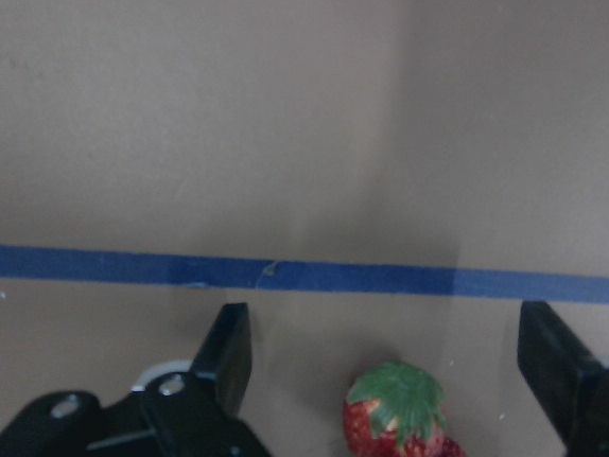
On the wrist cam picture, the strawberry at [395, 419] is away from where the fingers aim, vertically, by 1.9 centimeters down.
